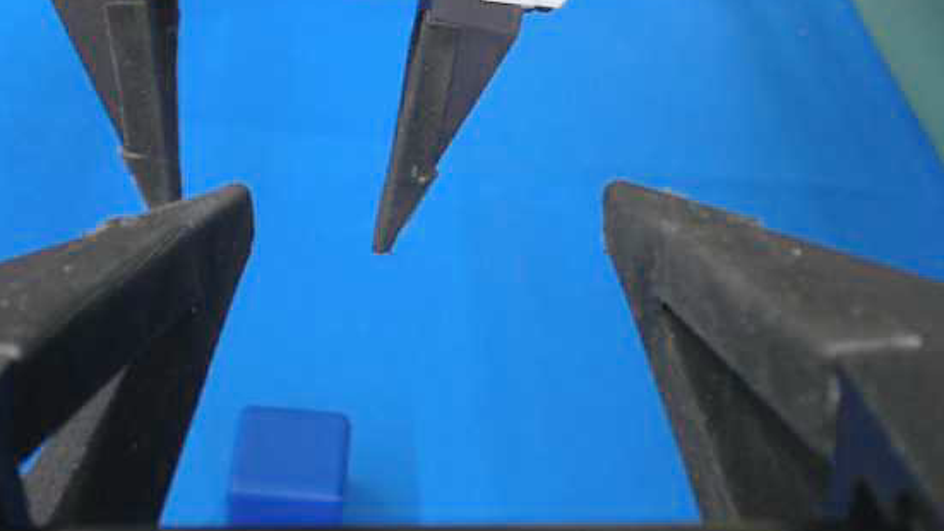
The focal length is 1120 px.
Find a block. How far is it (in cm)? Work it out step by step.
Location: (290, 461)
Opposite edges: (232, 466), (346, 473)
Size in pixels = √((346 − 232)² + (473 − 466)²) = 114 px
True size ≈ 3.7 cm
Distance from the camera = focal length × true size ÷ size in pixels = 1120 × 3.7 ÷ 114 = 36.4 cm
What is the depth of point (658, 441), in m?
0.470
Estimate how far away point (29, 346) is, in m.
0.092
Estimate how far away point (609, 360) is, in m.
0.501
